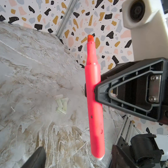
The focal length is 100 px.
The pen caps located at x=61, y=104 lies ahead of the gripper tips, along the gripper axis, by 26.5 cm.
